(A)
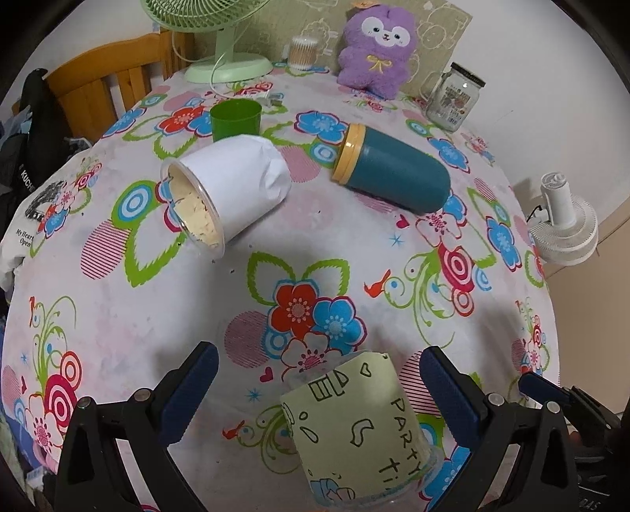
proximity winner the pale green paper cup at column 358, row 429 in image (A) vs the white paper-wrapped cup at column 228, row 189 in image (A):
pale green paper cup
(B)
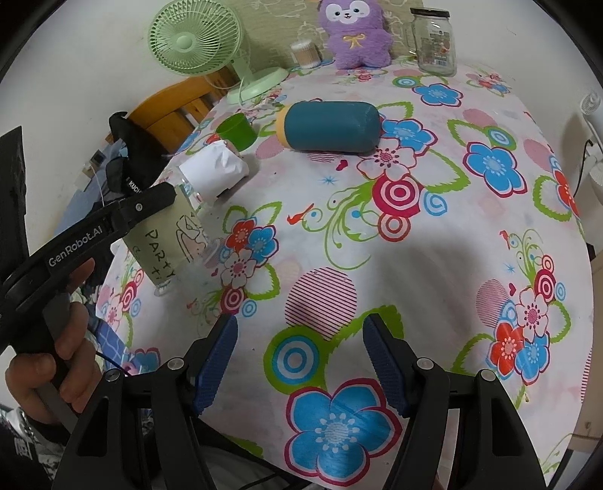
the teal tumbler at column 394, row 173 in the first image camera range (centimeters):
18.7
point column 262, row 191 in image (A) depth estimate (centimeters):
14.6
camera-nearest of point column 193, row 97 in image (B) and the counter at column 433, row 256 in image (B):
counter at column 433, row 256 in image (B)
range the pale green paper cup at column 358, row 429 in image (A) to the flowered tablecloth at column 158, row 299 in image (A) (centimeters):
15.1
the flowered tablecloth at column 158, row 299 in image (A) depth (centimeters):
14.5
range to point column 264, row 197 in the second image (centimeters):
25.7
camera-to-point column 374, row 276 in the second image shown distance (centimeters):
17.4
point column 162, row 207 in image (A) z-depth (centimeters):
17.5
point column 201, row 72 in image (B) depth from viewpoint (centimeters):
35.6
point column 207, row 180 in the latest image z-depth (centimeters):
24.0
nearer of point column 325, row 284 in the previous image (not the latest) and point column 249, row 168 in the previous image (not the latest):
point column 249, row 168 in the previous image (not the latest)
